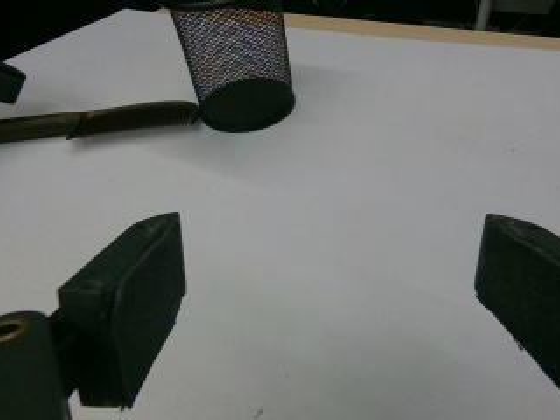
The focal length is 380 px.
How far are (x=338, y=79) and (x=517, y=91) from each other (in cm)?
15.0

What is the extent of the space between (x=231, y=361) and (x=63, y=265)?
0.417 feet

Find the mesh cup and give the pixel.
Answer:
(231,60)

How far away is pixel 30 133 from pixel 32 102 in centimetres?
8.5

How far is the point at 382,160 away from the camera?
261 mm

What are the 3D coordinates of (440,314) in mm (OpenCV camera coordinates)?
(76, 49, 177)

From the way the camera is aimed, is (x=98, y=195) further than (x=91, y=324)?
Yes

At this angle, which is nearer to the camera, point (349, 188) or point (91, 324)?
point (91, 324)

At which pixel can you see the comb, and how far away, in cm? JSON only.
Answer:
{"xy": [74, 123], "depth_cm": 33.7}

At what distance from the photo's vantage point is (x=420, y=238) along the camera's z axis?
20.9cm

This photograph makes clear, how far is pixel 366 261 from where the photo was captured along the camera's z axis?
20.4 centimetres

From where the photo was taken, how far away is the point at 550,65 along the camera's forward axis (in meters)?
0.318

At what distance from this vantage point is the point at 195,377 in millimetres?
173

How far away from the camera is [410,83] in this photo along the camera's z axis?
32.9cm

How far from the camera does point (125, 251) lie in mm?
76

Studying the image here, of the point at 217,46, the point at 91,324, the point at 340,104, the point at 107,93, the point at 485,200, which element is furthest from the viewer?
the point at 107,93

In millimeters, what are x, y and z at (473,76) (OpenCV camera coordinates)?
(169, -117, 324)

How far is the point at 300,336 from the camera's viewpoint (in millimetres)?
179

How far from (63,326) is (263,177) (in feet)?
0.679
